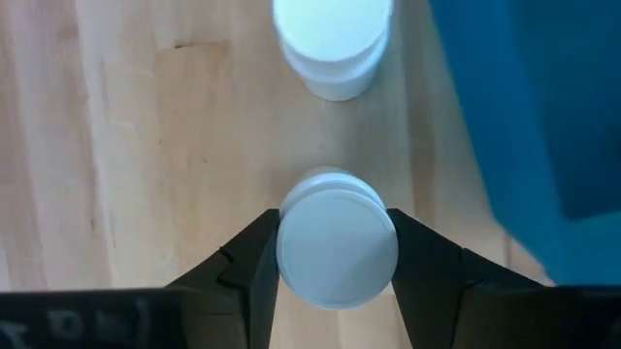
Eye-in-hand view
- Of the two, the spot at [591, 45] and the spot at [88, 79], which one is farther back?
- the spot at [88, 79]
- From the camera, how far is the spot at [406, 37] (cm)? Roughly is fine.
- approximately 16 centimeters
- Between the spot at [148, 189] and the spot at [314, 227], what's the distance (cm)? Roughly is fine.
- approximately 13 centimeters
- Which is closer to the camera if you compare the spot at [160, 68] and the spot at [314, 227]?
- the spot at [314, 227]
